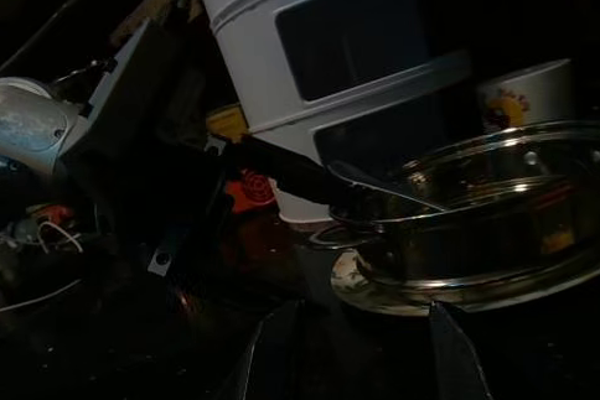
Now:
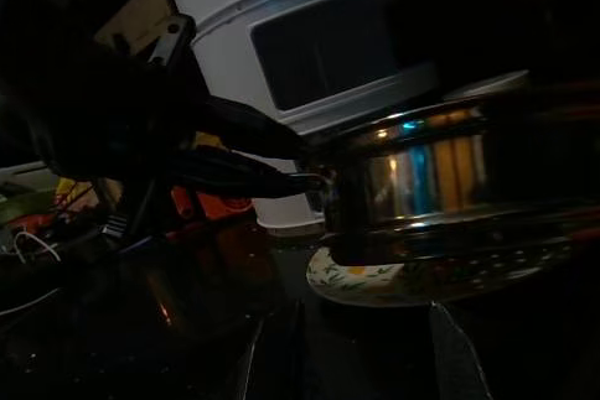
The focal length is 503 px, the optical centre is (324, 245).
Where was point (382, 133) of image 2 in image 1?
moved
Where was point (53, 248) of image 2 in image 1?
[76, 238]
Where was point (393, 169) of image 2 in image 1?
moved
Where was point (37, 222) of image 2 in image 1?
[62, 212]
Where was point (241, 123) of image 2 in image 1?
moved
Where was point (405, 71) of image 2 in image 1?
[438, 60]
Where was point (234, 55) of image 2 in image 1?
[258, 42]
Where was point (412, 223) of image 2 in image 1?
moved
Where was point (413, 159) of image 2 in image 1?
moved
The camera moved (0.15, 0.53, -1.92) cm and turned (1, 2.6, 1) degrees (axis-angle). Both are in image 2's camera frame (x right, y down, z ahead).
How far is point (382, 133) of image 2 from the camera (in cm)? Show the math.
In image 1: it moved, so can't triangulate
Depth by eye ~ 20.4 cm
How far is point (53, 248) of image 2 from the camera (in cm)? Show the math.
In image 1: (76, 238)
Lens distortion: small
Without the rotation = (76, 238) rotated by (-1, -2.6, -1) degrees = (47, 251)
Disparity in x = 47 - 53 = -6 px, too small to triangulate
Depth by eye ~ 76.5 cm
